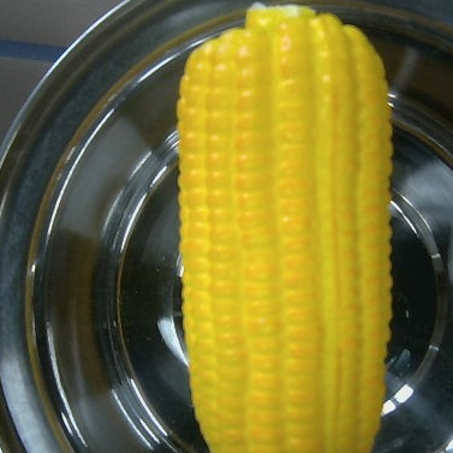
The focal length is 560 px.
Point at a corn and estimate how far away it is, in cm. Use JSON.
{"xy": [285, 118], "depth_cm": 11.5}
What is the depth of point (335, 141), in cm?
11.7
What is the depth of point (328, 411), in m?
0.12
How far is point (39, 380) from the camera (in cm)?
20.2
